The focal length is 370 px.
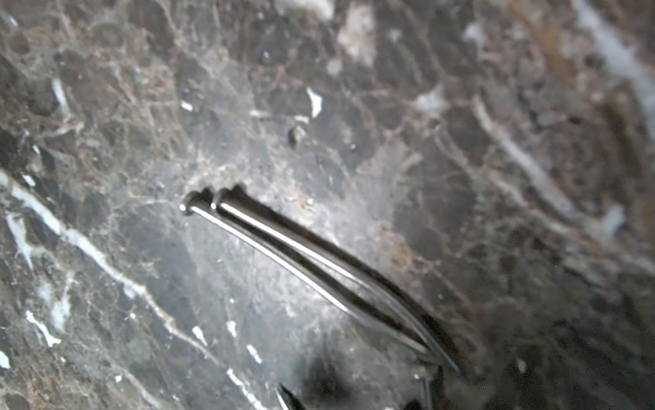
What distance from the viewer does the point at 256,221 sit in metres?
0.096

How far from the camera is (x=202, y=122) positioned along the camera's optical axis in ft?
0.314

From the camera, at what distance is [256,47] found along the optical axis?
86 mm

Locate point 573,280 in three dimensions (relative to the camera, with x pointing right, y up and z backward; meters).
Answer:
(0.049, -0.014, -0.073)

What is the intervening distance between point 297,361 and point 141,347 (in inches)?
2.32

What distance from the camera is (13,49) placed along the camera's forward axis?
0.376 ft

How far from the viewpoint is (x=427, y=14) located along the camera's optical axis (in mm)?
73

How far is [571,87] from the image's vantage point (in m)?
0.067

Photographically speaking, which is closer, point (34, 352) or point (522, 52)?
point (522, 52)

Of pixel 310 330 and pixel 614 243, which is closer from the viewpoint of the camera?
pixel 614 243

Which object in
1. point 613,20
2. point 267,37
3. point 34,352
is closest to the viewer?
point 613,20

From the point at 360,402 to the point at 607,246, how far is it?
2.63 inches

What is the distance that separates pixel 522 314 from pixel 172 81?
0.098 metres

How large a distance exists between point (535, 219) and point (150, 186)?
0.325 ft

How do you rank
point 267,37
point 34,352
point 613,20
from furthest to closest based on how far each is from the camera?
point 34,352 > point 267,37 > point 613,20

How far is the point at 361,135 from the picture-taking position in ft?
0.269

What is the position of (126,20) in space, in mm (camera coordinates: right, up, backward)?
(-52, 44, -98)

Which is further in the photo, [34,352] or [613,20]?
[34,352]

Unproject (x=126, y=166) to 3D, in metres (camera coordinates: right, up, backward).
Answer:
(-0.058, 0.010, -0.108)

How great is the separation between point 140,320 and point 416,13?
0.116 meters

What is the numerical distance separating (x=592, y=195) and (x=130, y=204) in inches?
4.59

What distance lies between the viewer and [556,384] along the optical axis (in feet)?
0.255

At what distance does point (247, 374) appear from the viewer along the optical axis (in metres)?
0.109
